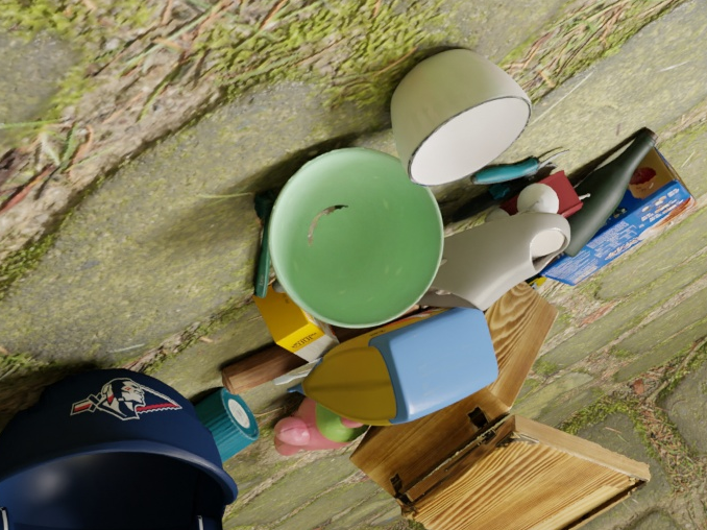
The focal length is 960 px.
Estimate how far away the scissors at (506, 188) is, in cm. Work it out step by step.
Edge pixels: (446, 223), (566, 149)
True size across the line of sight ≈ 15.2 cm
Size in the image = √((566 − 446)² + (223 − 149)²) = 141 px
Distance from the camera = focal length × true size / size in the image = 960 × 15.2 / 141 = 103.5 cm
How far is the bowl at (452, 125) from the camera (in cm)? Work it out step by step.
Edge pixels: (390, 114), (530, 114)
True size across the line of sight ≈ 11.4 cm
Size in the image = 530 − 390 = 140 px
Distance from the camera = focal length × true size / size in the image = 960 × 11.4 / 140 = 78.2 cm
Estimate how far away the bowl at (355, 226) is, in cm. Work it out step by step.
Edge pixels: (355, 148), (355, 328)
True size across the line of sight ≈ 15.7 cm
Size in the image = 328 − 148 = 180 px
Distance from the camera = focal length × true size / size in the image = 960 × 15.7 / 180 = 83.7 cm
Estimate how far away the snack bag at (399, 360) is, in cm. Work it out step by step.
Edge pixels: (306, 396), (490, 332)
True size across the line of sight ≈ 22.6 cm
Size in the image = √((490 − 306)² + (396 − 332)²) = 195 px
Distance from the camera = focal length × true size / size in the image = 960 × 22.6 / 195 = 111.3 cm
